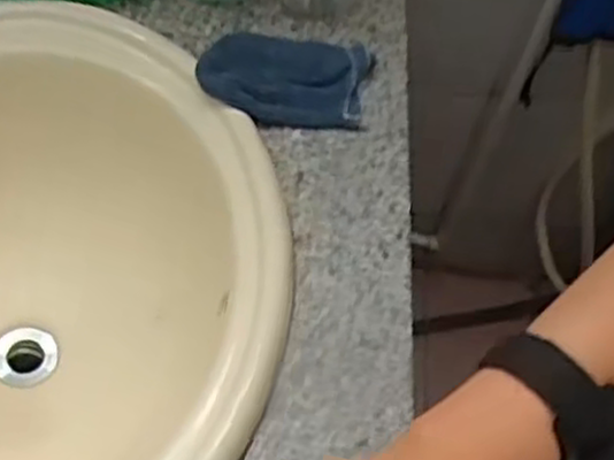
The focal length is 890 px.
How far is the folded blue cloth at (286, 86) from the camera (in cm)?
76.5
